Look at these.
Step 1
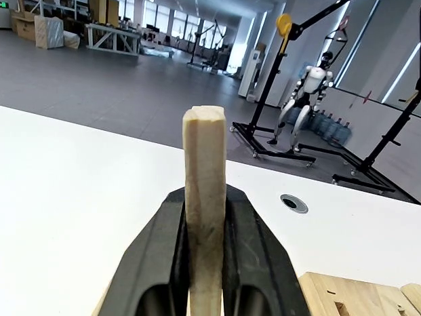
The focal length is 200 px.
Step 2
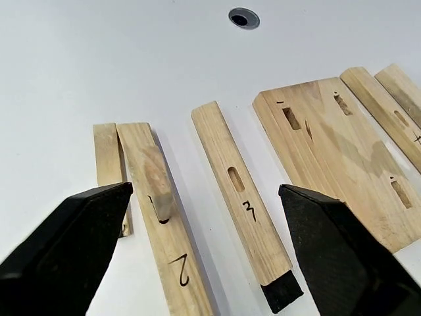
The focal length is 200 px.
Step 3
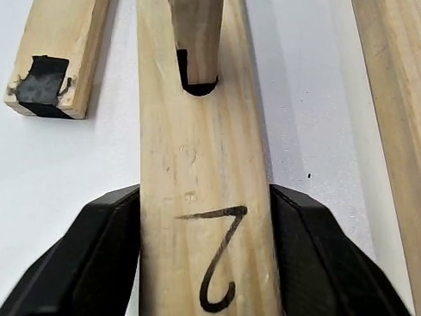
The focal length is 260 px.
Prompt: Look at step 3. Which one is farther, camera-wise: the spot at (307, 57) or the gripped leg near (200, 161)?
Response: I'd go with the spot at (307, 57).

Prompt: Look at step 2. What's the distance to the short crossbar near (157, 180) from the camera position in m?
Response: I'd estimate 0.197 metres.

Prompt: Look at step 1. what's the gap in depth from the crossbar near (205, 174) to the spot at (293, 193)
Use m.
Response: 0.396 metres, approximately.

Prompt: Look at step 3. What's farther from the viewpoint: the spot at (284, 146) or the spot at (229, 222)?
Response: Looks like the spot at (284, 146).

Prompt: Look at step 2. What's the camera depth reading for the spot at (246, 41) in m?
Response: The depth is 0.341 metres.

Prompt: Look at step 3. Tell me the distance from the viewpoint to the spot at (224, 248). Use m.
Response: About 0.076 metres from the camera.

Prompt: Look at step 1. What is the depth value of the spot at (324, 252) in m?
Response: Maybe 0.321 metres.

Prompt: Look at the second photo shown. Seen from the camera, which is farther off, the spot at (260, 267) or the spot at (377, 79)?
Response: the spot at (377, 79)

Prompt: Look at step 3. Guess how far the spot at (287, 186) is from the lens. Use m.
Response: Depth: 0.101 metres.

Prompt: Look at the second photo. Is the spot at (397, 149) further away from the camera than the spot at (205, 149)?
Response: yes

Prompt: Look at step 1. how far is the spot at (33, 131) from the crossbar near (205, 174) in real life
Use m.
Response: Approximately 0.484 metres.

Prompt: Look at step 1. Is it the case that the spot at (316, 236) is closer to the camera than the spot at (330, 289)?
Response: no

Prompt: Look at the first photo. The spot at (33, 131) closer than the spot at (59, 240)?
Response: no

